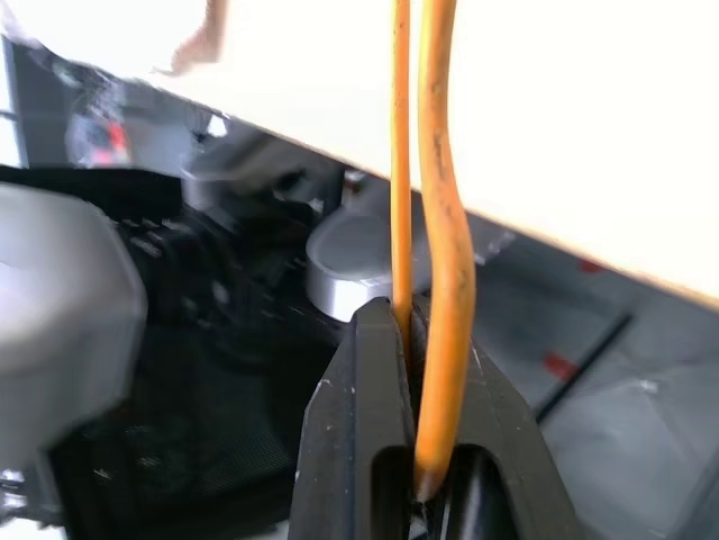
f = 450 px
Out of point 167,88 and point 413,515, which is closer in?
Point 413,515.

Relative to point 415,315, how far back does point 324,145 sit?
About 7.4 centimetres.

What's the distance from my viewpoint to point 671,189?
About 8.4 centimetres.

Using depth, how far is point 455,504 from point 413,515?
About 0.9 centimetres.

distance from camera to point 455,504?
About 6.2 centimetres.

